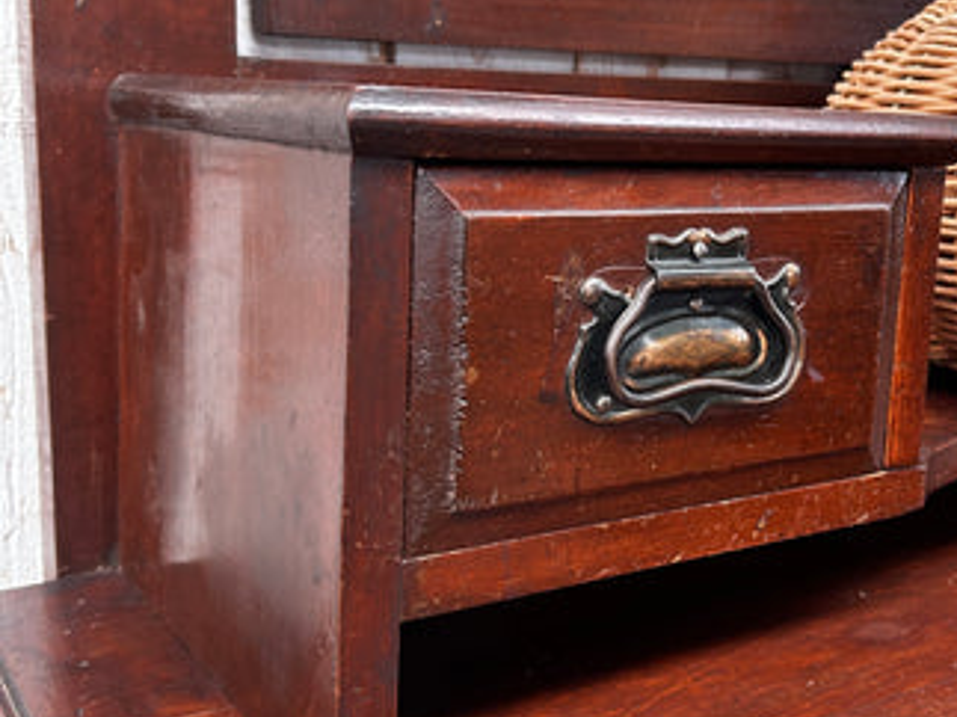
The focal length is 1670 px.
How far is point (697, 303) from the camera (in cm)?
61.6
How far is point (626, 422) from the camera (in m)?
0.609
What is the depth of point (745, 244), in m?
0.626
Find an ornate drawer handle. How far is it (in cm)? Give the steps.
Pixel: (688, 333)
Opposite edges: (570, 374), (792, 297)
Size in pixels = sqrt((792 - 570)**2 + (374 - 297)**2) = 235 px
Real size ~ 8.6 cm
Distance = focal length * real size / size in pixels = 1670 * 8.6 / 235 = 61.1 cm
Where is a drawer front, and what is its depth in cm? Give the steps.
Pixel: (602, 268)
Opposite edges: (413, 386), (893, 285)
Size in pixels = sqrt((893 - 413)**2 + (386 - 285)**2) = 491 px
Real size ~ 17.7 cm
Distance = focal length * real size / size in pixels = 1670 * 17.7 / 491 = 60.2 cm
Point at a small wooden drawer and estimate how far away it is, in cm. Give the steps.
Pixel: (493, 362)
Opposite edges: (125, 457), (931, 250)
Size in pixels = sqrt((931 - 125)**2 + (457 - 250)**2) = 832 px
Real size ~ 29.8 cm
Distance = focal length * real size / size in pixels = 1670 * 29.8 / 832 = 59.8 cm
